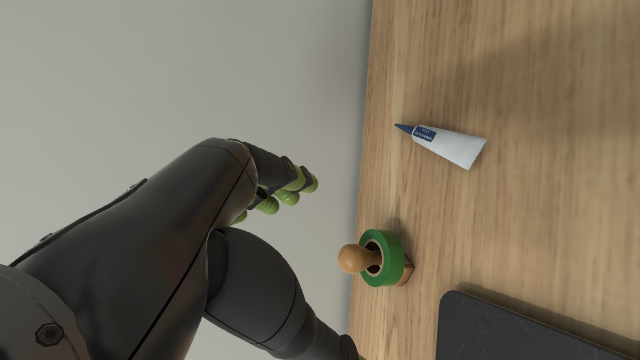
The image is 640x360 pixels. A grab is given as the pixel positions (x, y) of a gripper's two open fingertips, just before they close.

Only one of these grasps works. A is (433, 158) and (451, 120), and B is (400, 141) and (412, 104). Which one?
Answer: A

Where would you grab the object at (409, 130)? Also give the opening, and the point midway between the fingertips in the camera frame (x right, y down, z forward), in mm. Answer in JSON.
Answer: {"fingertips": [[426, 157], [443, 116]], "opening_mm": 44, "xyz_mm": [117, -43, 325]}

